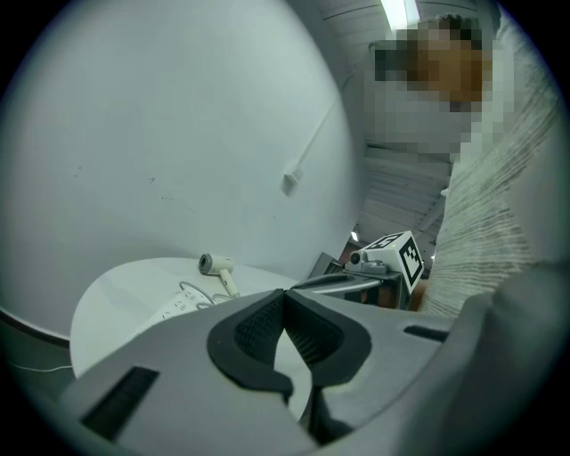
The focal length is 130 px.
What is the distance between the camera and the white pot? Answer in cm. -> Not in this picture.
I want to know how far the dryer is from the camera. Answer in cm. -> Approx. 42.9 cm.
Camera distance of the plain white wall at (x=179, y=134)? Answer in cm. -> Approx. 30.3 cm.
